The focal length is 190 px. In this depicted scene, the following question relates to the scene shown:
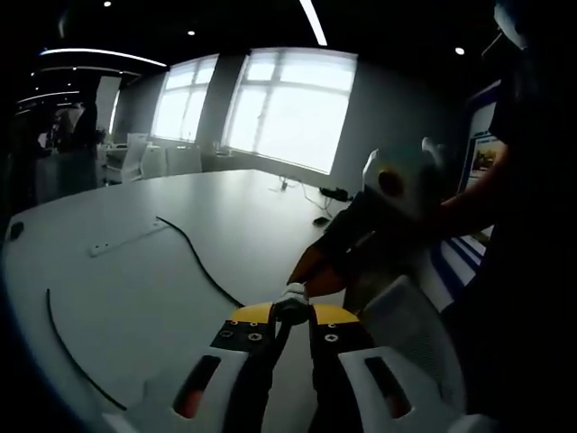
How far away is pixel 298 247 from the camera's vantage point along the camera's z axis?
2.153ft

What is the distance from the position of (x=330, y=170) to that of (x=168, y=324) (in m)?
2.292

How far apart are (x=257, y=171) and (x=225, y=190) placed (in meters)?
1.048

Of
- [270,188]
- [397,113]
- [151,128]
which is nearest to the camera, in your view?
[270,188]

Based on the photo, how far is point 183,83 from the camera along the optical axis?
2.944 m

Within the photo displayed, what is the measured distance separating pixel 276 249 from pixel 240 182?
918 millimetres

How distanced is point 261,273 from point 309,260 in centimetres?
31.3

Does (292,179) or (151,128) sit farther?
(151,128)

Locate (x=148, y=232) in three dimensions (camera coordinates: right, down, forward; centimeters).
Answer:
(-44.3, 4.4, 46.6)

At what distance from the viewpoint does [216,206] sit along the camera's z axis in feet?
2.693

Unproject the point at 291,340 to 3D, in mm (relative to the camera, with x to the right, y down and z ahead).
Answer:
(-1, 224, 298)

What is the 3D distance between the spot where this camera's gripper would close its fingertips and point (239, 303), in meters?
0.288

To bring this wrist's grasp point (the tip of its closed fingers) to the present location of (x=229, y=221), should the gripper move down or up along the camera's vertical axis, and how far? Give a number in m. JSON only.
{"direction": "up", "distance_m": 0.046}

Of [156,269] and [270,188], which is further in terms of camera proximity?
[270,188]

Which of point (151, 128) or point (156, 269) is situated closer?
point (156, 269)

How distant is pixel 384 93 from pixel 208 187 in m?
2.239

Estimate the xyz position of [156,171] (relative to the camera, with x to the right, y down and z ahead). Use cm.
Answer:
(-252.3, -86.1, 282.5)

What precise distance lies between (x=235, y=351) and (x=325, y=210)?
1194mm

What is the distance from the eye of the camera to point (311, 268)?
184mm

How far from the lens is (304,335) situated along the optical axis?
1.035 feet

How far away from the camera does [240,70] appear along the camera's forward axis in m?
2.450

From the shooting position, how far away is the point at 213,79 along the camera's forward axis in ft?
8.664

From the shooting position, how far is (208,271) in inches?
16.27

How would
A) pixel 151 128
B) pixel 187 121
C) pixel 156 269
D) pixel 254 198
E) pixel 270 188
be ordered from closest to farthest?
pixel 156 269
pixel 254 198
pixel 270 188
pixel 187 121
pixel 151 128

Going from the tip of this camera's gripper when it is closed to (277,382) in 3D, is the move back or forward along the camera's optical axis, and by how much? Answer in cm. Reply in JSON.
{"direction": "forward", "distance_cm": 9.5}

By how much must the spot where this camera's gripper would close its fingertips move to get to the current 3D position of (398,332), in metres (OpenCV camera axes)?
(0.179, 0.136, 0.129)

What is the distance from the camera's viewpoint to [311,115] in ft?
7.472
